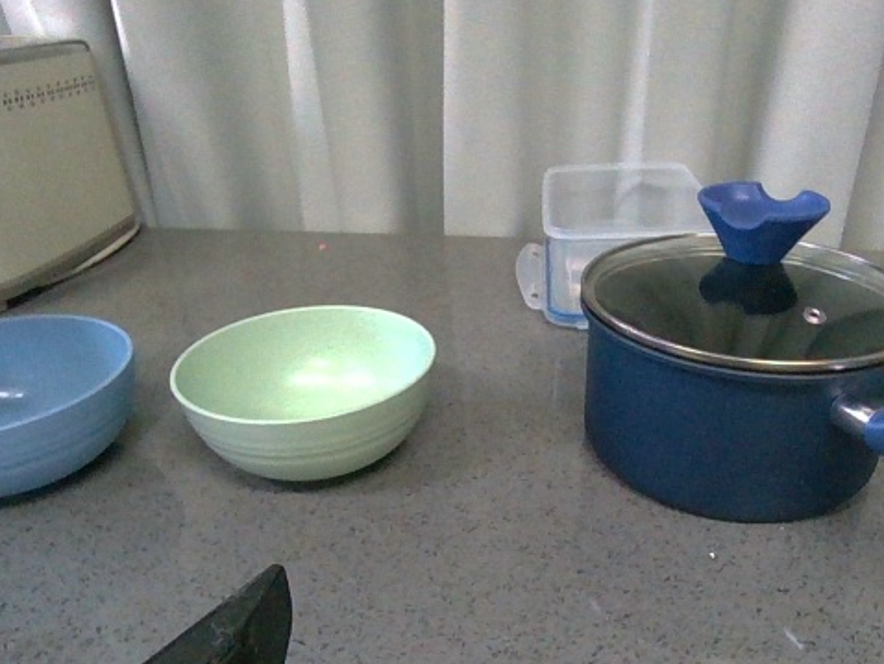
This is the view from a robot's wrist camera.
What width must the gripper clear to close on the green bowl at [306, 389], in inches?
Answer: 4.7 in
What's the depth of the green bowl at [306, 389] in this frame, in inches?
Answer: 16.8 in
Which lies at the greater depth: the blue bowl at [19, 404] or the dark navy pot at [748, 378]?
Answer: The blue bowl
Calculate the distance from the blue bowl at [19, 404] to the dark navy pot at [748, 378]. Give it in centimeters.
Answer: 40.2 cm
